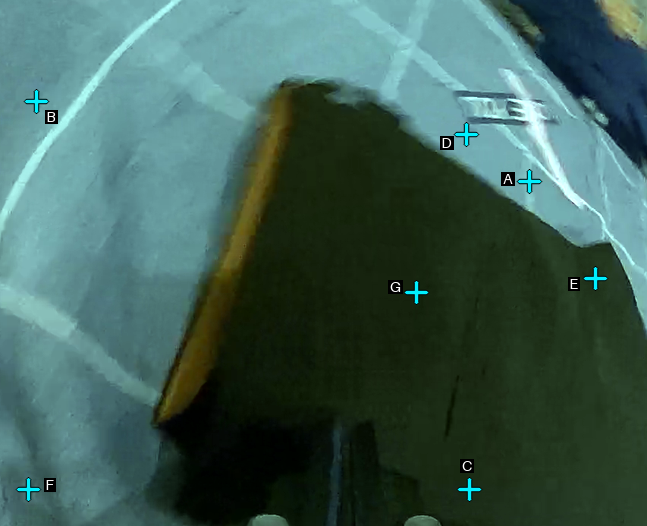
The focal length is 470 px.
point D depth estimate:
11.3 in
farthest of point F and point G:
point G
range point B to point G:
6.3 in
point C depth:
7.3 in
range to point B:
5.1 in
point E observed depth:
11.6 in
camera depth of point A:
12.3 in
